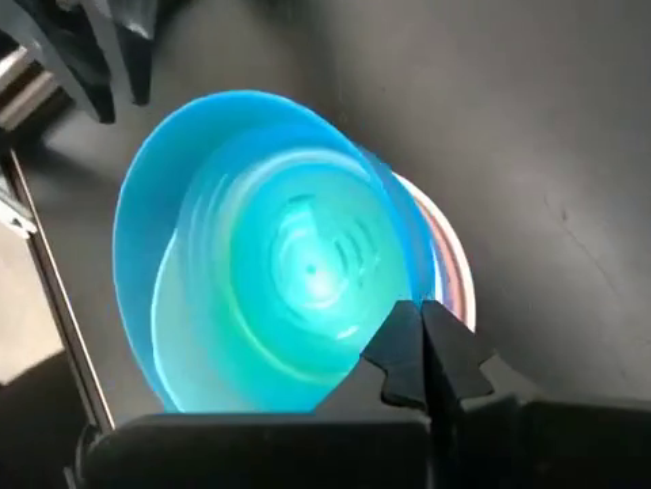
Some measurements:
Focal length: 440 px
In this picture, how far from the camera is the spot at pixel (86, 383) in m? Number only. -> 0.458
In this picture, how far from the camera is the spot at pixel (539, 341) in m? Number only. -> 0.302
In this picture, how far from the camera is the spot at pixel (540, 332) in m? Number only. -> 0.303
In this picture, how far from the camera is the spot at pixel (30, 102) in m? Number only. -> 0.529
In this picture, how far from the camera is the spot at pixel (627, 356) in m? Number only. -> 0.278
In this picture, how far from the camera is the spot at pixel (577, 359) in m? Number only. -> 0.290
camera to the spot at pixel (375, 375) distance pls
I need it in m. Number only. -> 0.066
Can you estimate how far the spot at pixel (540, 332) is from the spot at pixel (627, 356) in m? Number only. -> 0.056
